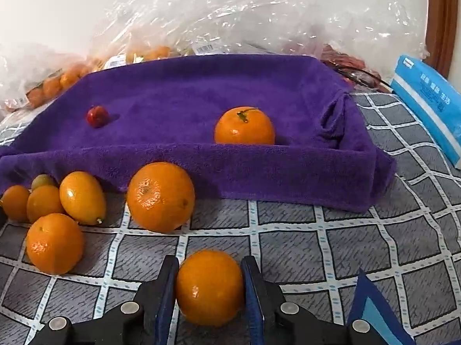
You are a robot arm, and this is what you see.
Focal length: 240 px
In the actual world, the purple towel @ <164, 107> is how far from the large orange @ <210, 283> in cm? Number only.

20.9

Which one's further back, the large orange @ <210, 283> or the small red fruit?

small red fruit

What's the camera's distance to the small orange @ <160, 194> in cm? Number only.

12.7

